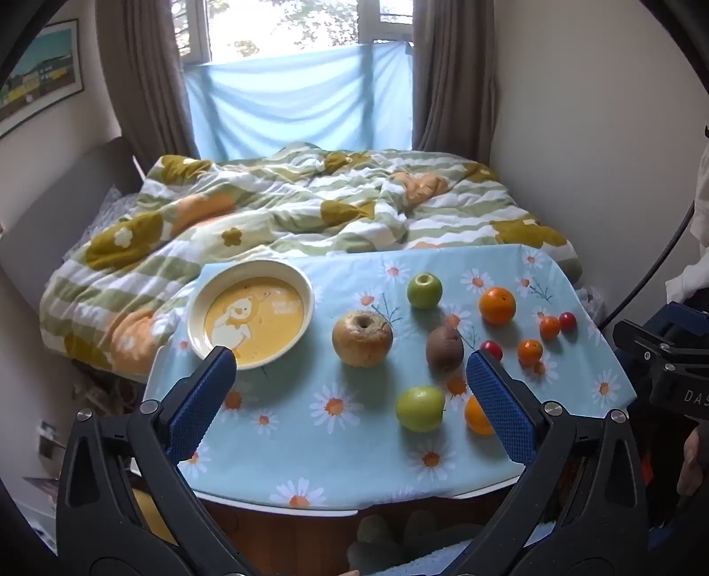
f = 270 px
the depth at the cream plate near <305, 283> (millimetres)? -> Estimated at 397 mm.
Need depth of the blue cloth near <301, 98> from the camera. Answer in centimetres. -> 130.4 cm, roughly.
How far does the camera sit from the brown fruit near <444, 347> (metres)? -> That's 0.312 m.
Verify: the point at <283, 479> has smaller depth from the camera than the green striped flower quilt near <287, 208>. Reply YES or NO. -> YES
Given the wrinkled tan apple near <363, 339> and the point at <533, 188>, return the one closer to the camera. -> That's the wrinkled tan apple near <363, 339>.
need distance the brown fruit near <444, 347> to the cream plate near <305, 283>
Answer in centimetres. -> Roughly 21.3 cm in a straight line.
